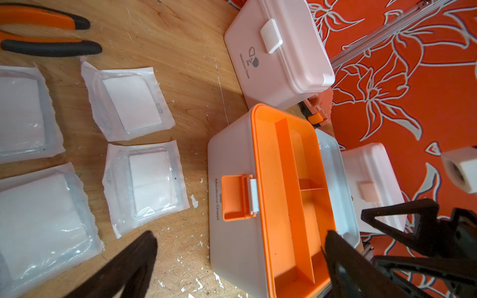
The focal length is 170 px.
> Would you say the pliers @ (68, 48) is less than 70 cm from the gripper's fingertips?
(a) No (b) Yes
b
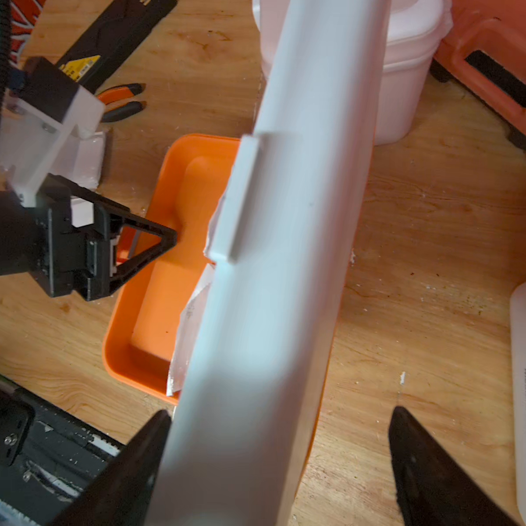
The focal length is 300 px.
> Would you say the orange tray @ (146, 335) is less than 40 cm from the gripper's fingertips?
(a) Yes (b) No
a
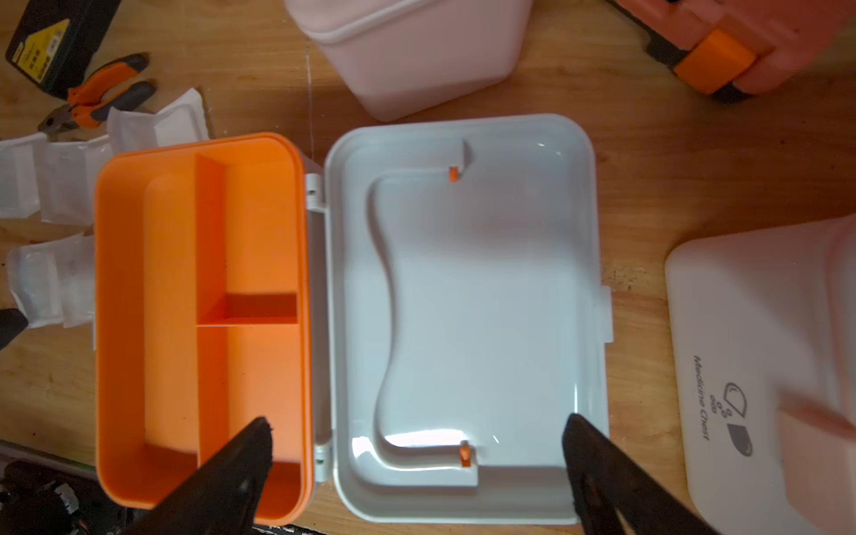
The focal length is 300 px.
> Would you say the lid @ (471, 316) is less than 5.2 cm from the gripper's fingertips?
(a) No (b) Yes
a
